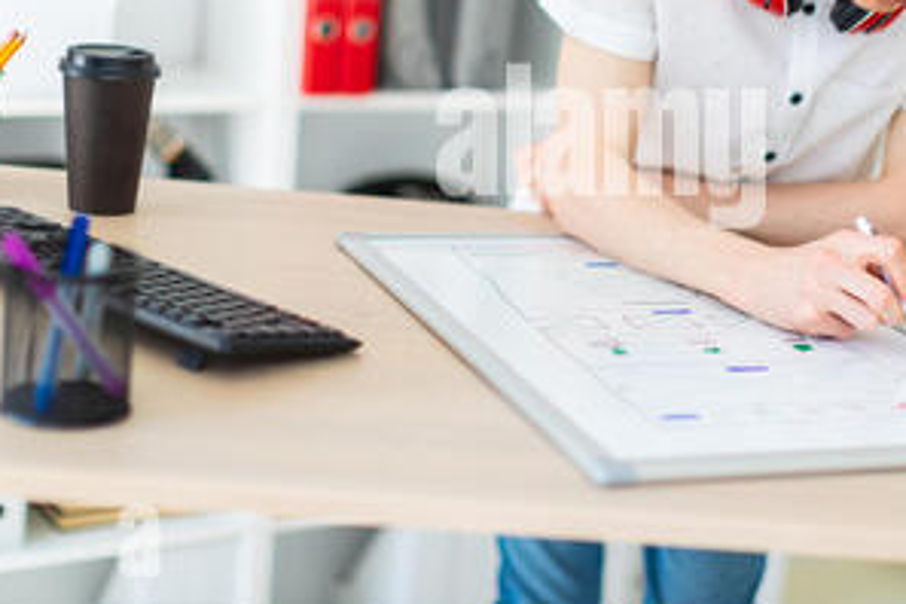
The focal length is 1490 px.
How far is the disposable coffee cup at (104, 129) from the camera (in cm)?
128.7
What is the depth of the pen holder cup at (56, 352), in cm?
86.6
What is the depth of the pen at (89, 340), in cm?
87.0
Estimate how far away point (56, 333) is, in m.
0.863
